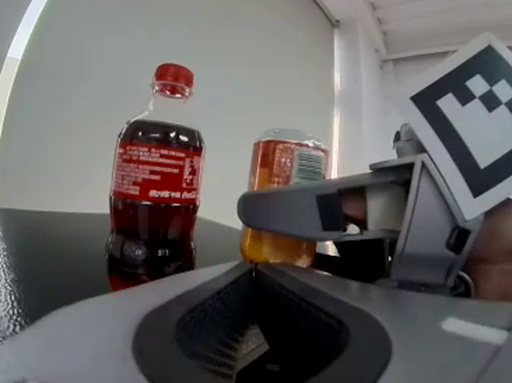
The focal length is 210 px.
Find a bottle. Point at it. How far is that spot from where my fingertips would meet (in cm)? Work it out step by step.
Where the fingertips would meet: at (269, 258), depth ≈ 11.0 cm
Bottle: at (160, 150), depth ≈ 11.6 cm
Ahead = object depth - fingertip depth = 11.6 - 11.0 = 0.6 cm
Right of the fingertips ≈ -6.2 cm
Down from the fingertips ≈ -6.0 cm
Total distance = √(ahead² + right² + down²) = √(0.6² + (-6.2)² + (-6.0)²) = 8.6 cm
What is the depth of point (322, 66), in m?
1.456
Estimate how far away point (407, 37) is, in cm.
192.8
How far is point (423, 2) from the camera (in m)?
1.403
